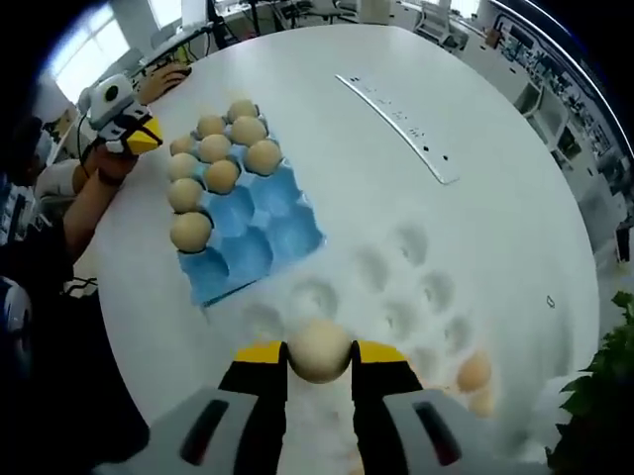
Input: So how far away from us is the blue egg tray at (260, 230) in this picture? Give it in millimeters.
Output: It's 189 millimeters away.
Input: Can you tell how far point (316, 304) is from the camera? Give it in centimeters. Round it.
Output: It's about 18 centimeters away.
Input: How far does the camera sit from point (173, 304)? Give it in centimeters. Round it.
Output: Somewhere near 20 centimeters.
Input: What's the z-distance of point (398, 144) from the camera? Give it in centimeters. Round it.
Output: It's 26 centimeters away.
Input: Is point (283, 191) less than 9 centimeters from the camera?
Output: no
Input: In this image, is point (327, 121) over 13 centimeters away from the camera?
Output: yes
